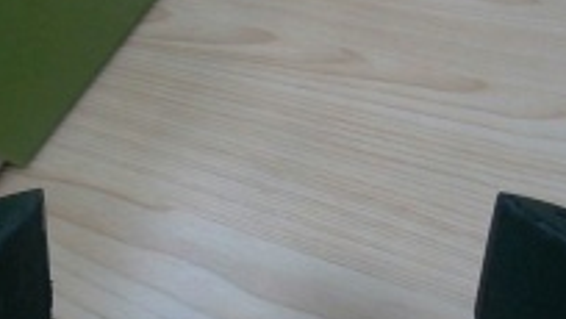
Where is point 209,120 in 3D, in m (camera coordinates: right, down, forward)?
(-0.028, -0.014, 0.225)

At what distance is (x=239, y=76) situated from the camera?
241 millimetres

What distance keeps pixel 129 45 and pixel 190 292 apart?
0.12 metres

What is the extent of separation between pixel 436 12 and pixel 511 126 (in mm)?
67

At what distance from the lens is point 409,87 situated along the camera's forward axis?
238mm

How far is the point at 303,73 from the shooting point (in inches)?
9.52

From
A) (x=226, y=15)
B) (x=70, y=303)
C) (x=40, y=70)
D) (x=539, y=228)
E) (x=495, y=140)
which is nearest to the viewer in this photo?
(x=539, y=228)

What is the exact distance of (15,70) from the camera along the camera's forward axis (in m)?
0.19

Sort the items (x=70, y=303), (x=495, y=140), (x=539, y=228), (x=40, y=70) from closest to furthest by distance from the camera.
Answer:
(x=539, y=228) → (x=70, y=303) → (x=40, y=70) → (x=495, y=140)

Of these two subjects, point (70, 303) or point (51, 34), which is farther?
point (51, 34)

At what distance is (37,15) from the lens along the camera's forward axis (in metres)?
0.19

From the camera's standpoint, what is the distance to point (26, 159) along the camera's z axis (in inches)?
8.11

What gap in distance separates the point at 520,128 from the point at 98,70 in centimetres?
15.8

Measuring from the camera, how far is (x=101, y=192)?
0.20 meters

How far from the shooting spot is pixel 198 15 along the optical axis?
0.871 ft

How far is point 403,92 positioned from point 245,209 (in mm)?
79

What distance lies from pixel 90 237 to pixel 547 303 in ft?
0.48

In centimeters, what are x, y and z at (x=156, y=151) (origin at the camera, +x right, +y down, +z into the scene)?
(-4.6, -0.3, 21.5)

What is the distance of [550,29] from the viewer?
0.26 meters

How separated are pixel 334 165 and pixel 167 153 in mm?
59

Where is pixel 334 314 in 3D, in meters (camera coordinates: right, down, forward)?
(0.015, 0.046, 0.177)

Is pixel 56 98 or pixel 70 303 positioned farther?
pixel 56 98
